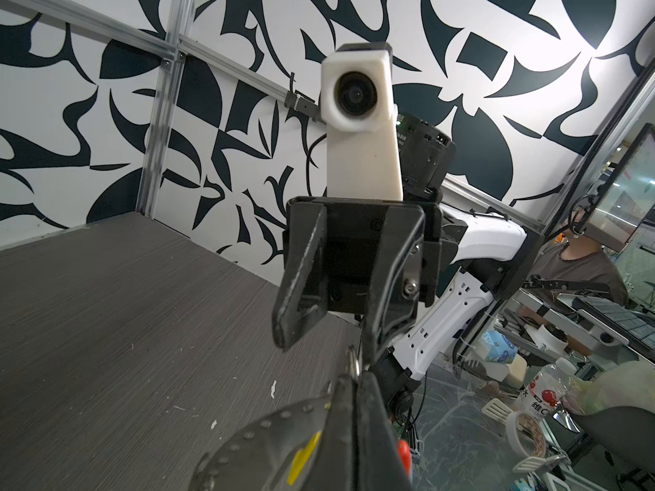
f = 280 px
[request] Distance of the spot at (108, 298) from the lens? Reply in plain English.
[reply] Along the camera's viewing axis, the spot at (108, 298) is 56.8 cm out.
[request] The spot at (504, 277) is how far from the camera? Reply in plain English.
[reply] The camera sees the spot at (504, 277) at a depth of 41.9 cm.
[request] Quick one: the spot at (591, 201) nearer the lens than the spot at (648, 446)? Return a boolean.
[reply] true
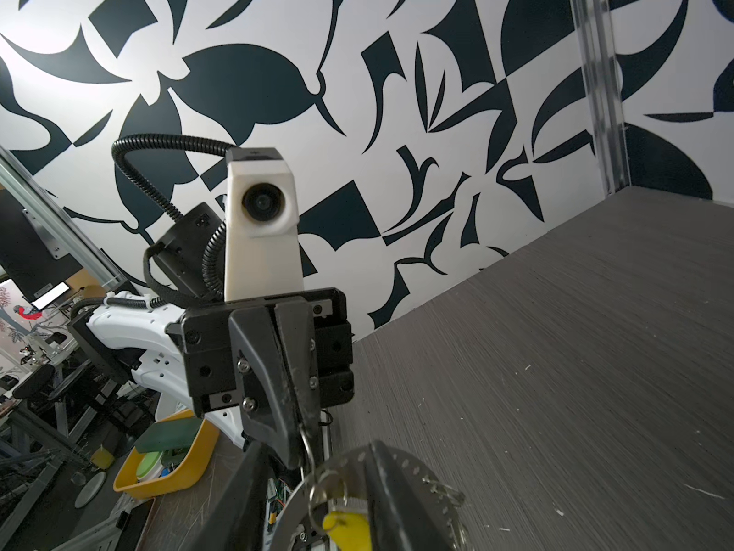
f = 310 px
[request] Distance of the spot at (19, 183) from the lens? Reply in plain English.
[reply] Along the camera's viewing axis, the spot at (19, 183) is 48.8 cm out.
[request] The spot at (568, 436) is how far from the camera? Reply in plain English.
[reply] The camera sees the spot at (568, 436) at a depth of 40.6 cm.
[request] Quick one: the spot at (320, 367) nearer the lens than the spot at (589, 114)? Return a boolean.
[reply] true
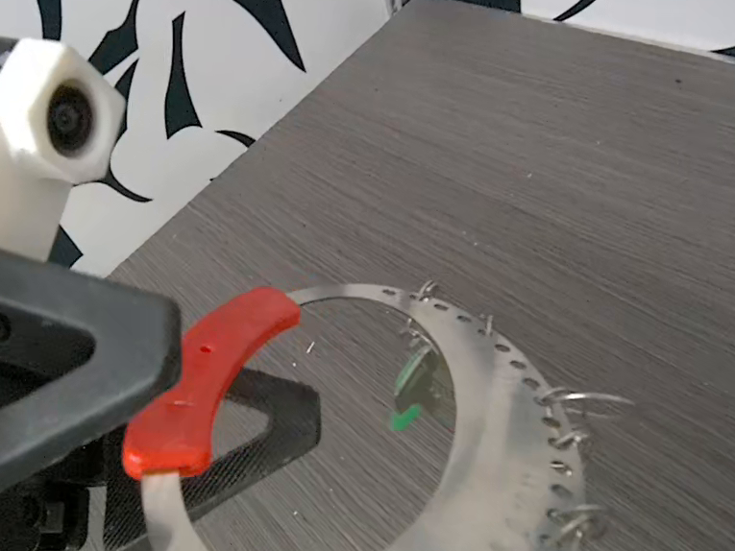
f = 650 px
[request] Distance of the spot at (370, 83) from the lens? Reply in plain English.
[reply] Along the camera's viewing axis, the spot at (370, 83) is 69.6 cm out.
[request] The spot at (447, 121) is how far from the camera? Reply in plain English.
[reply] The camera sees the spot at (447, 121) at a depth of 62.2 cm.
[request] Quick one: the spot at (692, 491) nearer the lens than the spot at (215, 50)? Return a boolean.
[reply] true
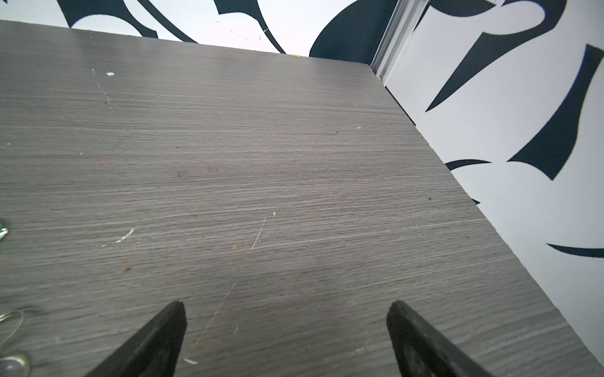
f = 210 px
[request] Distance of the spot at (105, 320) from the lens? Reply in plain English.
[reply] Along the camera's viewing axis, the spot at (105, 320) is 12.0 cm out.
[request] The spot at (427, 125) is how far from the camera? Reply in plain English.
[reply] The camera sees the spot at (427, 125) at a depth of 37.0 cm.
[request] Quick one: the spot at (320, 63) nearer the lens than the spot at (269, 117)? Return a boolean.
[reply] false
